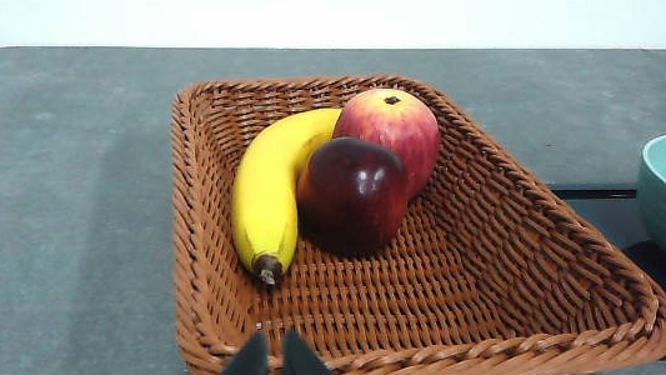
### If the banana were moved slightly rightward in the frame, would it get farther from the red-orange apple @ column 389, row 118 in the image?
no

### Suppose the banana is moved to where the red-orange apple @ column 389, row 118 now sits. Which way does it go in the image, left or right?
right

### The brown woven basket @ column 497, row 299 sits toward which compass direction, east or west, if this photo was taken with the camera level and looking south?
west

